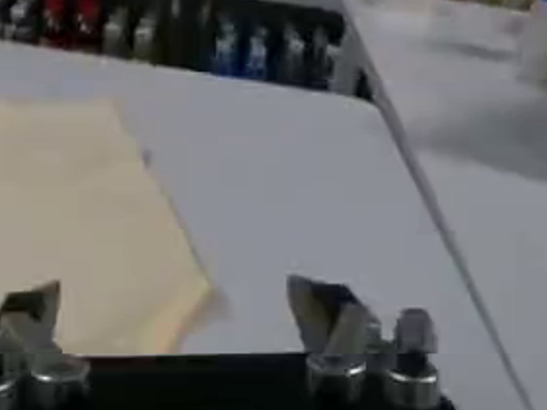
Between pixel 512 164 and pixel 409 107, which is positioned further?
pixel 409 107

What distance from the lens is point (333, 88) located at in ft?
4.247

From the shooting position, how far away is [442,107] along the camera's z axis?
2.466 feet

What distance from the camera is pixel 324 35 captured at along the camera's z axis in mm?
1536

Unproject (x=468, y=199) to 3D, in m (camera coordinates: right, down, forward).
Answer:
(0.159, -0.006, 0.576)

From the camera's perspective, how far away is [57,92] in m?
0.579

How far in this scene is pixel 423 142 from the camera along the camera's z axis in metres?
0.659

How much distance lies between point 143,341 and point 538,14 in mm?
802

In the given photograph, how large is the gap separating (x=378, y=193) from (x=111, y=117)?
237 mm

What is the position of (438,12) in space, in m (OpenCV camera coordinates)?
(0.280, -0.334, 1.154)

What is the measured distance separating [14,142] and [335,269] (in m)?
0.265

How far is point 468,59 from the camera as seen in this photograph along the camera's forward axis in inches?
36.97

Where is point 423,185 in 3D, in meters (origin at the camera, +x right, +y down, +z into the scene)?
(0.127, -0.018, 0.593)

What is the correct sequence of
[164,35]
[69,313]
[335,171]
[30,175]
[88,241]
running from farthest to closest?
[164,35] > [335,171] > [30,175] > [88,241] > [69,313]

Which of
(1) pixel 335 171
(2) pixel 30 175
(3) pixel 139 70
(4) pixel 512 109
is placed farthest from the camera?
(4) pixel 512 109

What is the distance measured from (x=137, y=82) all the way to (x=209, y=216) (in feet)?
0.757

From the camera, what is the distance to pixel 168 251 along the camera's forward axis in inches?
16.48

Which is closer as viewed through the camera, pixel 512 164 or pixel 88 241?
pixel 88 241

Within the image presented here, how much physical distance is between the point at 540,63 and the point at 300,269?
2.135 ft

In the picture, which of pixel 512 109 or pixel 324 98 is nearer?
pixel 324 98

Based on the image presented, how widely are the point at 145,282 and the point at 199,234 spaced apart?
0.069 metres

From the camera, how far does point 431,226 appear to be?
20.59 inches

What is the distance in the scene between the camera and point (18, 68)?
60.1 cm
